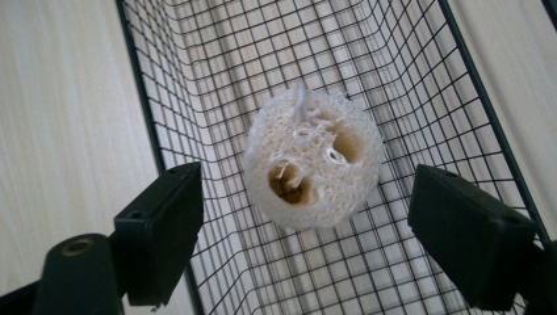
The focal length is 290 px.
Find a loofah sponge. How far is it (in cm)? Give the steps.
Pixel: (314, 150)
Edge pixels: (298, 227), (325, 94)
Span in pixels = √((325 − 298)² + (227 − 94)²) = 136 px
Real span ≈ 5.8 cm
Distance = focal length × real span / span in pixels = 290 × 5.8 / 136 = 12.4 cm
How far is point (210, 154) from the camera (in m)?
0.211
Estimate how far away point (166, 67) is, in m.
0.223
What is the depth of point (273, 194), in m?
0.122
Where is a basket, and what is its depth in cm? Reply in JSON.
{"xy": [221, 53], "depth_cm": 21.9}
